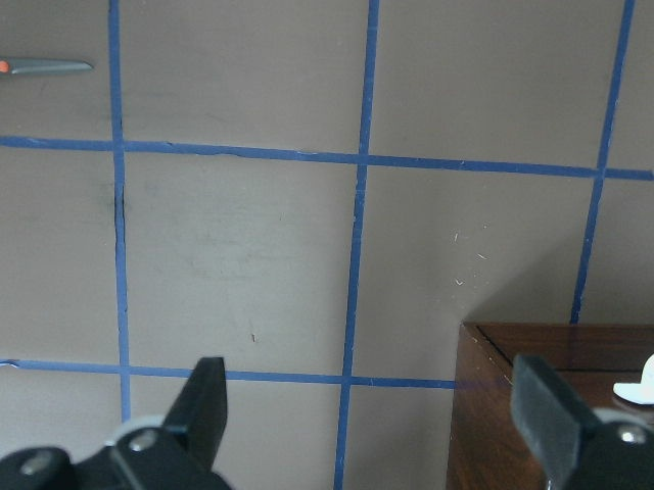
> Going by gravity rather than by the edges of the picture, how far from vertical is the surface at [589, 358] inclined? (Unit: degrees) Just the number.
7
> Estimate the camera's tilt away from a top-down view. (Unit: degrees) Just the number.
8
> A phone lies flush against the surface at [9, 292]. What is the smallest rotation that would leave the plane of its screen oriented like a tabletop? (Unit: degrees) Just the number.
0
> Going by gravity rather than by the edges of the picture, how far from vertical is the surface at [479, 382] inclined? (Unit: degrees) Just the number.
1
